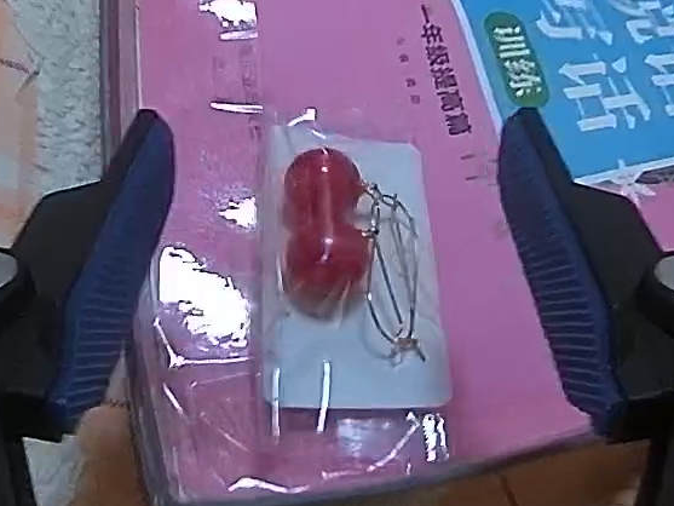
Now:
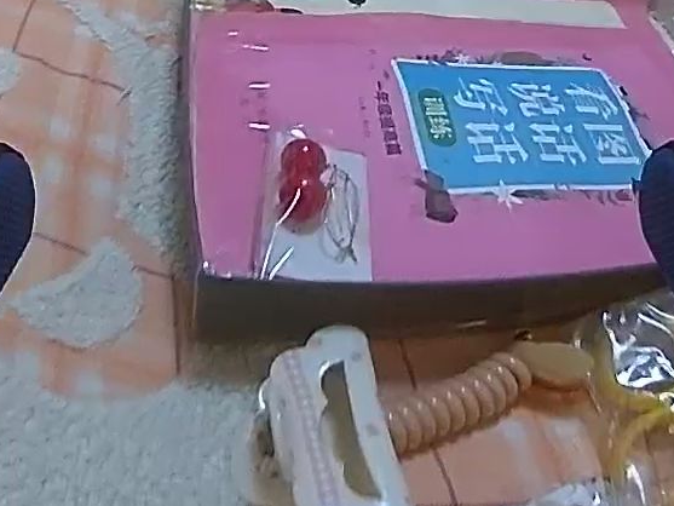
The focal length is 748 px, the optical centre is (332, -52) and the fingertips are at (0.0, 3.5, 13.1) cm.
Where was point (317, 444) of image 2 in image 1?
out of view
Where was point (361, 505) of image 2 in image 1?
out of view
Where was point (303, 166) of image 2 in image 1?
[323, 206]
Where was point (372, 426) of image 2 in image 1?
out of view
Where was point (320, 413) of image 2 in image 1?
out of view
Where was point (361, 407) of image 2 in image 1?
out of view
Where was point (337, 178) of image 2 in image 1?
[379, 212]
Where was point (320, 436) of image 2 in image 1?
out of view
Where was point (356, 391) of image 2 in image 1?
out of view
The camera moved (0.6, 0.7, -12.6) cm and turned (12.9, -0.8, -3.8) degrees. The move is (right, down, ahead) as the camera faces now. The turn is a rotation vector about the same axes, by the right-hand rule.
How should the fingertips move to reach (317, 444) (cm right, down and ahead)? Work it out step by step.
Match in image 1: out of view, so can't triangulate
Estimated depth ≈ 16.3 cm
Right of the camera ≈ -0.4 cm
Down from the camera ≈ 12.9 cm
From the fingertips = (right, down, depth) - fingertips = (-0.4, 12.9, 16.3) - (0.0, 3.5, 13.1) = (-0.4, 9.4, 3.2) cm
Between the fingers? no
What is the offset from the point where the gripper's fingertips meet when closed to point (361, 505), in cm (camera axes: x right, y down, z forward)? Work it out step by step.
Match in image 1: out of view, so can't triangulate
Estimated depth ≈ 14.7 cm
Right of the camera ≈ 0.7 cm
Down from the camera ≈ 13.8 cm
From the fingertips = (right, down, depth) - fingertips = (0.7, 13.8, 14.7) - (0.0, 3.5, 13.1) = (0.7, 10.3, 1.6) cm
Between the fingers? no
